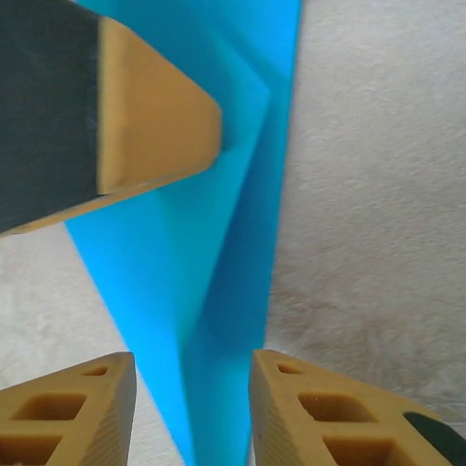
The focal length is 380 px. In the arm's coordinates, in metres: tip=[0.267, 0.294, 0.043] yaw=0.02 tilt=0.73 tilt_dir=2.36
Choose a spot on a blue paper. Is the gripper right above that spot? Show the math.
Blue paper: at (177, 256)
Going straight down, the gripper lands at: (244, 342)
Offset right in the picture ≈ -0.024 m
Offset up in the picture ≈ 0.026 m
Picture right, in the arm's axes = (cos(yaw), sin(yaw)) = (cos(0.02), sin(0.02)) = (1.000, 0.020)
Picture up, in the arm's axes = (-sin(yaw), cos(yaw)) = (-0.020, 1.000)
Move = offset right * picture right + offset up * picture up = -0.024 * (1.000, 0.020) + 0.026 * (-0.020, 1.000) = (-0.025, 0.026) m
New position = tip + move = (0.267, 0.294) + (-0.025, 0.026) = (0.242, 0.320) m
Length of the move = sqrt((-0.025)^2 + 0.026^2) = 0.036 m
Lined up (within 0.02 m)? 0.036 >= 0.02, so no
